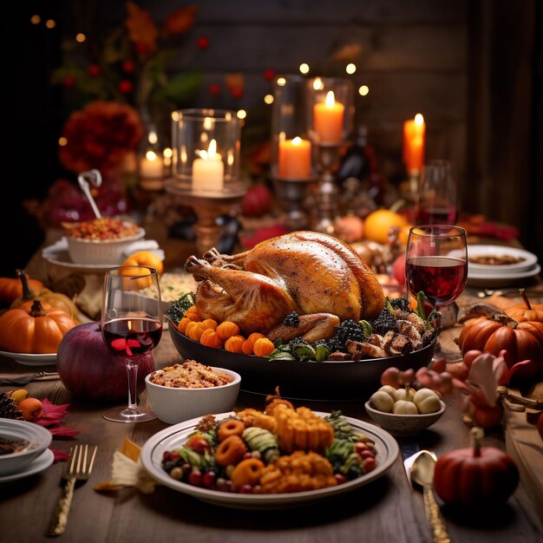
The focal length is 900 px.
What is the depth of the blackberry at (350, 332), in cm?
182.9
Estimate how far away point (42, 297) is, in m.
2.398
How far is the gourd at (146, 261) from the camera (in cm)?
280.9
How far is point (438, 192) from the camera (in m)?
3.070
